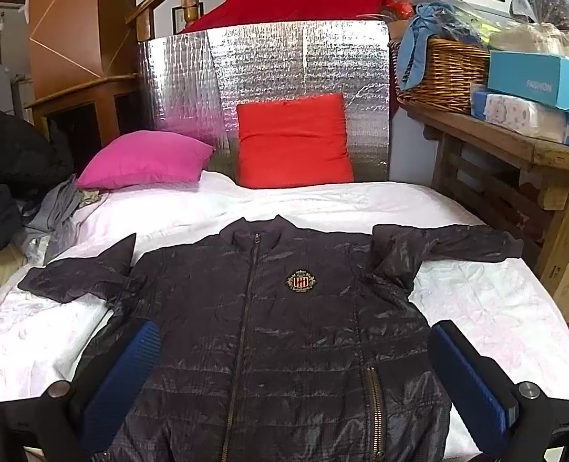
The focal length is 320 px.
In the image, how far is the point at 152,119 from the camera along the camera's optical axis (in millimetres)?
1212

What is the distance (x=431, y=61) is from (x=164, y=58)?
979mm

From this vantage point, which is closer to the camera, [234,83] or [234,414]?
[234,414]

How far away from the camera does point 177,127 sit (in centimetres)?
123.4

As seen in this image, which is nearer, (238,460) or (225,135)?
(238,460)

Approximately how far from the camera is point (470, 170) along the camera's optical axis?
1.083 meters

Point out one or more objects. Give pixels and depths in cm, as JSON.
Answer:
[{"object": "white bed", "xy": [495, 306], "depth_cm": 45.5}, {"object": "dark jacket", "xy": [264, 343], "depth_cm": 42.2}]

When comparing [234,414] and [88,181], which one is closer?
[234,414]

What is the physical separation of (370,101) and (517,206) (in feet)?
2.253

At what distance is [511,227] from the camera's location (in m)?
0.843

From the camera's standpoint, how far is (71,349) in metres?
0.415

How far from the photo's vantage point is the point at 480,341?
39.7cm

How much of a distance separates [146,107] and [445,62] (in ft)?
3.686

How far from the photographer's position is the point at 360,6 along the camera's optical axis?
975mm

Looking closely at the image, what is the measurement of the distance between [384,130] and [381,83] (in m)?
0.198

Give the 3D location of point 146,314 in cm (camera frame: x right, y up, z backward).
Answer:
(-22.8, -13.9, -48.5)

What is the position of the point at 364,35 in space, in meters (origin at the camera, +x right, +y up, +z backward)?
(0.303, 0.739, -1.031)

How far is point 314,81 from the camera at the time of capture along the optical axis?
1.144 metres
